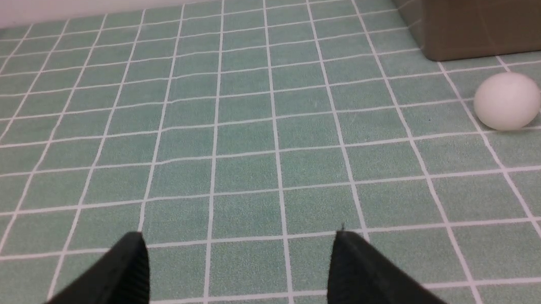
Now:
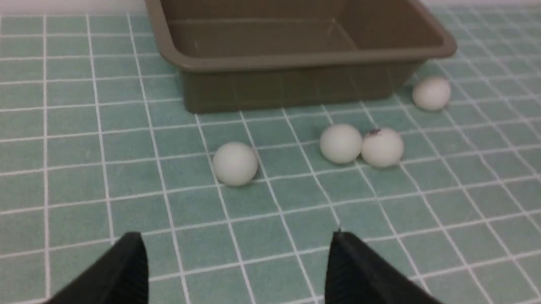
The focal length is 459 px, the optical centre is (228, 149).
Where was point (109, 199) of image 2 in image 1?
[344, 146]
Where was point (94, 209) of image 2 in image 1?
[328, 154]
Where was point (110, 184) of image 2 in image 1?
[344, 131]
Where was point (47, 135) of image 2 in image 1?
[273, 90]
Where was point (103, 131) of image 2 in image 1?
[331, 84]
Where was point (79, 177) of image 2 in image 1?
[309, 125]
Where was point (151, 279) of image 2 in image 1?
[407, 228]
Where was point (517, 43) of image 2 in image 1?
out of view
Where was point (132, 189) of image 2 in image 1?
[370, 136]
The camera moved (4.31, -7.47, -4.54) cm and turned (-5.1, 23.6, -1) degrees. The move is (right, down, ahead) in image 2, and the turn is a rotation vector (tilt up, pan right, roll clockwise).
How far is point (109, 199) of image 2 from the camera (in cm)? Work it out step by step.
Match in image 1: (344, 146)
Lens distortion: small
Without the rotation = (344, 146) rotated by (5.1, -23.6, 1) degrees = (152, 105)
Parallax in y = 105 − 199 = -94 px
Pixels from centre = 105 − 149 = -44 px
Depth = (focal length × move down − pixels from centre × move ahead) ÷ parallax = (459 × (-7.47) − (-44) × (-4.54)) ÷ (-94) = (-3428.73 − 199.76) ÷ (-94) = -3628.49 ÷ (-94) = 38.6 cm
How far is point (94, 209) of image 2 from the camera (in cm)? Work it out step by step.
Match in image 1: (328, 154)
Lens distortion: small
Without the rotation = (328, 154) rotated by (5.1, -23.6, 1) degrees = (136, 113)
Parallax in y = 113 − 209 = -96 px
Pixels from centre = 113 − 149 = -36 px
Depth = (focal length × move down − pixels from centre × move ahead) ÷ parallax = (459 × (-7.47) − (-36) × (-4.54)) ÷ (-96) = (-3428.73 − 163.44) ÷ (-96) = -3592.17 ÷ (-96) = 37.4 cm
